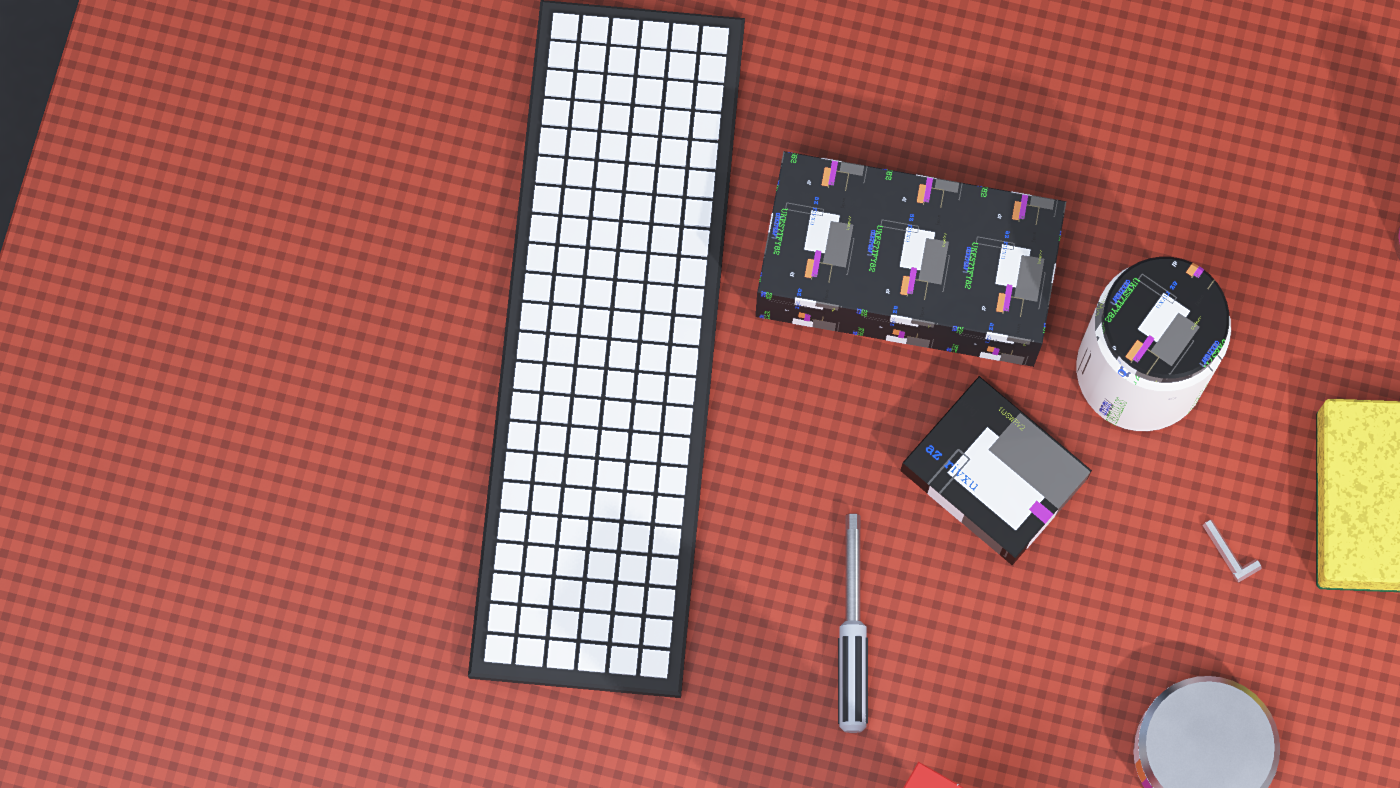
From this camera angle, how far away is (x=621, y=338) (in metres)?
2.347

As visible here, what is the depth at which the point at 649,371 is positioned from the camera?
234.2cm

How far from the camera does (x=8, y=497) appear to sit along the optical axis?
2.336 metres

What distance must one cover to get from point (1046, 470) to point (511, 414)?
0.330 metres

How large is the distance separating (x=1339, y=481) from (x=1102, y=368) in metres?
0.170

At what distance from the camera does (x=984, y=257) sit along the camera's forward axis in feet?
7.580

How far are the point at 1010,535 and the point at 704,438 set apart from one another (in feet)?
0.647

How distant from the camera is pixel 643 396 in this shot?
2.335m

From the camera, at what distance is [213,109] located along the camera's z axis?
2.394 m

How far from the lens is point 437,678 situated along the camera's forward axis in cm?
231.2

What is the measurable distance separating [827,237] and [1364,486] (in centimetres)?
36.0

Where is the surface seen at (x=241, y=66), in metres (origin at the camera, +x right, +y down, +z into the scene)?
(-0.290, -0.207, 2.401)

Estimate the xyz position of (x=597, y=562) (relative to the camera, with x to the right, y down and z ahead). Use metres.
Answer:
(-0.062, 0.103, 2.311)

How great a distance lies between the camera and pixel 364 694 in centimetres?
230.9
